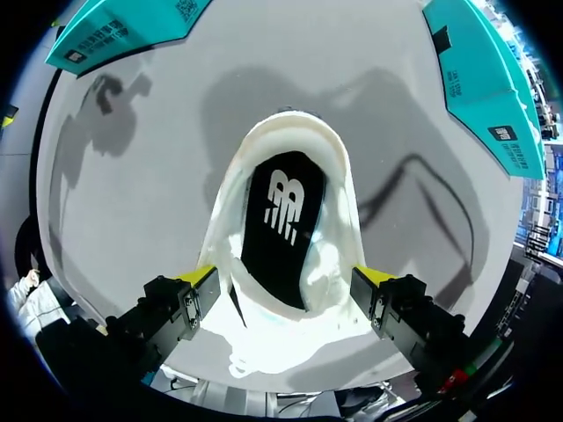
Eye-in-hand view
Pixel x=381, y=176 has a depth from the camera of 7.6 inches.
The range from the camera to pixel x=164, y=273 is 7.7 inches.
A straight line from pixel x=310, y=225 to pixel x=194, y=192 would be 5.0 inches long.
The z-distance from the camera to pixel x=133, y=182 is 7.1 inches.
Seen from the camera, pixel x=188, y=242 lies at a depth of 7.6 inches.
The distance from the camera to pixel x=194, y=192 is 7.3 inches.
Going straight from pixel x=133, y=182 to pixel x=381, y=176 covers 12.0 inches.
The estimated distance from pixel x=188, y=242 to pixel x=164, y=273 is 2.7 inches.
